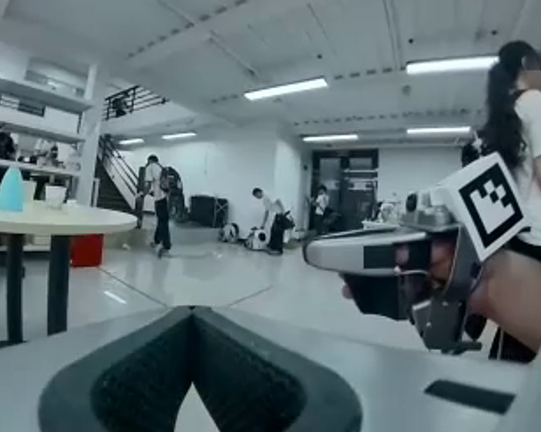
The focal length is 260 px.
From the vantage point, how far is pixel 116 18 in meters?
2.210

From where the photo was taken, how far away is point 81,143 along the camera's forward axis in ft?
8.370

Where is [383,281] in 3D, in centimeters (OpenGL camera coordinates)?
(10.2, -5.9, -24.4)

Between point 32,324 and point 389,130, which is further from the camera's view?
point 389,130

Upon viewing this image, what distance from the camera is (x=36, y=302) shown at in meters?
1.337

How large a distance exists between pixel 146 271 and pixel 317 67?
11.658 feet

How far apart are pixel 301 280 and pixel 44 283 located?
285.4 centimetres

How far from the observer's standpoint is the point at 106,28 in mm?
2367

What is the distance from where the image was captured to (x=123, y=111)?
17.517ft

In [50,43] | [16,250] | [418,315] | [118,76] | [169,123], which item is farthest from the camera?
[169,123]

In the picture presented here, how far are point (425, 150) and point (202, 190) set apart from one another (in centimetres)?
540.9

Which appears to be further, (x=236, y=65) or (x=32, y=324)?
(x=236, y=65)

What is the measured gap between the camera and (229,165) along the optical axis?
5858mm

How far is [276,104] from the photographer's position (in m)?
5.009

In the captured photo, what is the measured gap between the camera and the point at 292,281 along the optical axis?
333.6 cm

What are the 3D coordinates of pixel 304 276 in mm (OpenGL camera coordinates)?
(473, -814, -3706)

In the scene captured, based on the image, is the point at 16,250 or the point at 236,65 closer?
the point at 16,250

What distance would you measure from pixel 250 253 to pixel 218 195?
5.790 feet

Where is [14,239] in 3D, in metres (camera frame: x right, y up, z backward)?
(-1.097, -0.145, -0.819)

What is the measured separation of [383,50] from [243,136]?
11.275 ft

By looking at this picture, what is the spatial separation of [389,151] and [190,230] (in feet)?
16.289

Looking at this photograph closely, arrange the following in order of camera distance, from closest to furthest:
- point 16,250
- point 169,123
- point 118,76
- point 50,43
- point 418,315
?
point 418,315 → point 16,250 → point 50,43 → point 118,76 → point 169,123

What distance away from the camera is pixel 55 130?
2.119m
